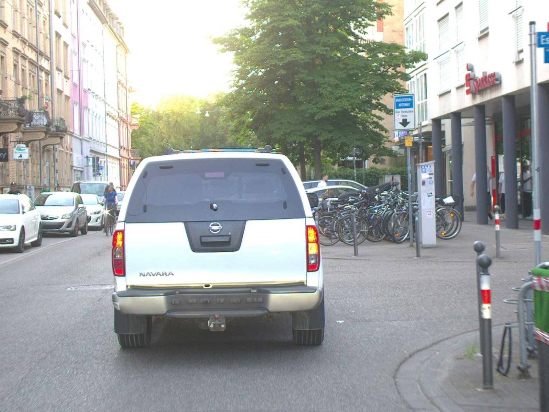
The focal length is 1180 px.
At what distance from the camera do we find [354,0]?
44425 mm

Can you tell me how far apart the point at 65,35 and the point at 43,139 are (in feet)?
35.8

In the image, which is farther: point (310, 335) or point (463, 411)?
point (310, 335)

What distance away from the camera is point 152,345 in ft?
33.6

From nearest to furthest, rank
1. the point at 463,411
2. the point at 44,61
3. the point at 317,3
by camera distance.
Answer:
the point at 463,411 < the point at 317,3 < the point at 44,61

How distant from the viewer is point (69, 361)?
1004cm

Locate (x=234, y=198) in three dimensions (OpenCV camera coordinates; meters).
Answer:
(-0.38, -0.07, 11.03)

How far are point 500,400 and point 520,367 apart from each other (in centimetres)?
124

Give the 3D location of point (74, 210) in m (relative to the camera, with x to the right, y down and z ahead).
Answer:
(-6.52, 0.13, 38.14)

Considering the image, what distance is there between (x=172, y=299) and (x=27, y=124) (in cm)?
4181

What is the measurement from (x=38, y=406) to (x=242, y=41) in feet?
130

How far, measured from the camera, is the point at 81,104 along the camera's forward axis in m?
75.8

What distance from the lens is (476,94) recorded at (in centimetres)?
3241

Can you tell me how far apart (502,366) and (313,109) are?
115 ft

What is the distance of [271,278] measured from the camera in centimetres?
946

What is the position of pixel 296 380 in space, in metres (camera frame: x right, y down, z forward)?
(0.17, 1.34, 9.12)

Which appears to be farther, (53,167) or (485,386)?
(53,167)

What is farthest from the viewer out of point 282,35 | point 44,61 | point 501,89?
point 44,61

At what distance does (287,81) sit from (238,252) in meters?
34.6

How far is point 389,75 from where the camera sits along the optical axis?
43.6m

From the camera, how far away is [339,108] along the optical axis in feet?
150

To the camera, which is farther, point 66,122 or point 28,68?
point 66,122

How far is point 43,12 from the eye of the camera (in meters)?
61.8
